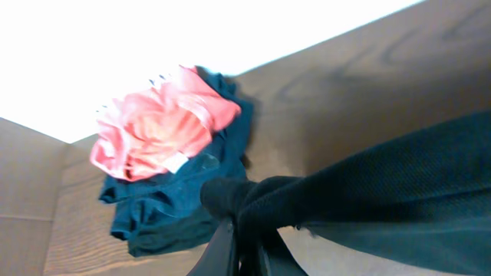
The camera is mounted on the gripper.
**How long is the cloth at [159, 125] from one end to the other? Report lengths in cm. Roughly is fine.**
24

